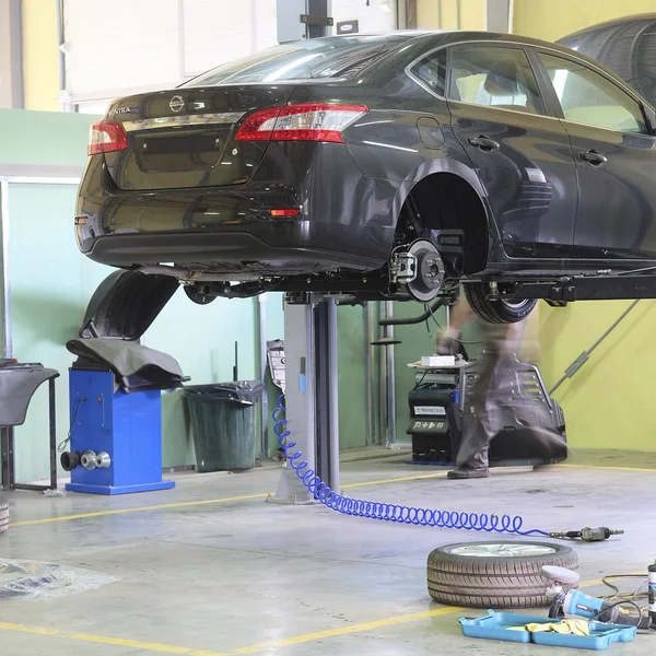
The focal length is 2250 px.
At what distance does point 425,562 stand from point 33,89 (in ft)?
59.6

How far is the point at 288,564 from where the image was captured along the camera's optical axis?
1149cm

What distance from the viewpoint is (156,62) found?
87.0ft

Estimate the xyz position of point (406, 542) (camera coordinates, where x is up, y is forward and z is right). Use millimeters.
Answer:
(-1201, 12583, 437)

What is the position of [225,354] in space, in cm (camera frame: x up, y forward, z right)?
(-24, 2015, -92)

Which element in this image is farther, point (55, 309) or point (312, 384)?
point (55, 309)

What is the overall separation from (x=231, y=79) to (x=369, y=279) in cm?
113

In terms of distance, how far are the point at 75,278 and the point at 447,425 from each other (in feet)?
11.6

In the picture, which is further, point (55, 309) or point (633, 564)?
point (55, 309)

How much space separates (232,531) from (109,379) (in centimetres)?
339

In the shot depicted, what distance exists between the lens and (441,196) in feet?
33.7

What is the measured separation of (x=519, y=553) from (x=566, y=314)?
12449 mm

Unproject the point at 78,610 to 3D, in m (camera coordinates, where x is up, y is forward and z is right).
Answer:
(-1.22, 9.70, -1.08)

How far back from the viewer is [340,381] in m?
22.1

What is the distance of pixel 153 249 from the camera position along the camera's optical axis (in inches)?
370

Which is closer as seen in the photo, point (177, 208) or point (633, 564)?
point (177, 208)

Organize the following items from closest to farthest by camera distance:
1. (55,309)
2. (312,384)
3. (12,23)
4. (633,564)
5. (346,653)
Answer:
(346,653) → (633,564) → (312,384) → (55,309) → (12,23)

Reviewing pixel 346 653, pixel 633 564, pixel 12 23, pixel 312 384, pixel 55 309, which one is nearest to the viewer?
pixel 346 653

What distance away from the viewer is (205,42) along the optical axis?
25.8 meters

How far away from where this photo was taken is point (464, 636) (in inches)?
341

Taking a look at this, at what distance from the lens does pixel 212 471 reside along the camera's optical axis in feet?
62.8

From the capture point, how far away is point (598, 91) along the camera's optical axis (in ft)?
39.1

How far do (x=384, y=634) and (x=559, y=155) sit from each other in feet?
10.2
